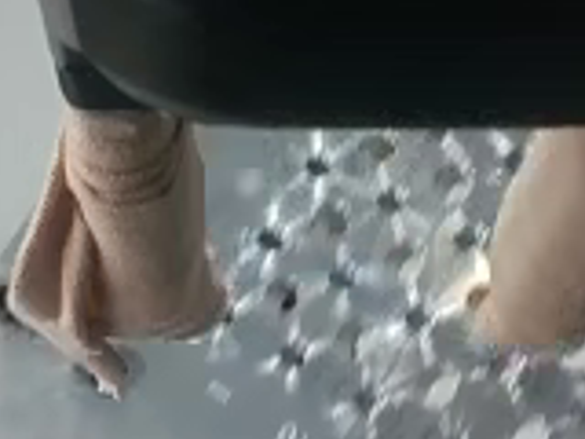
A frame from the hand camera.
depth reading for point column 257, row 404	23 centimeters
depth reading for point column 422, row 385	22 centimeters
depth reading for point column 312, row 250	24 centimeters
